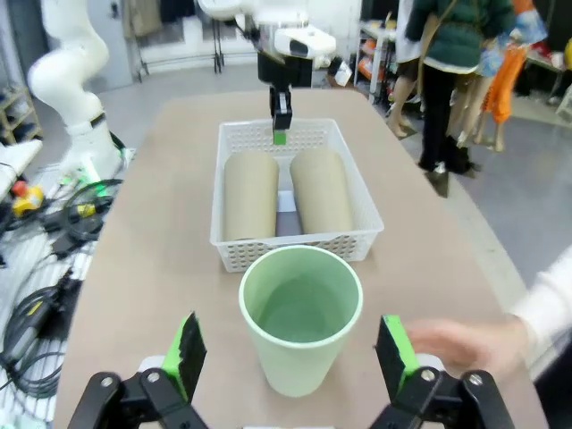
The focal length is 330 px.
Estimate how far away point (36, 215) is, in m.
0.67
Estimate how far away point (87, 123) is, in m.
0.68
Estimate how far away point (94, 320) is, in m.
0.37
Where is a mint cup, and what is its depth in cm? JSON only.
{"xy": [300, 295], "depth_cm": 27.7}
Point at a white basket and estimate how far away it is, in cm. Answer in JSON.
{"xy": [307, 133], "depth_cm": 58.2}
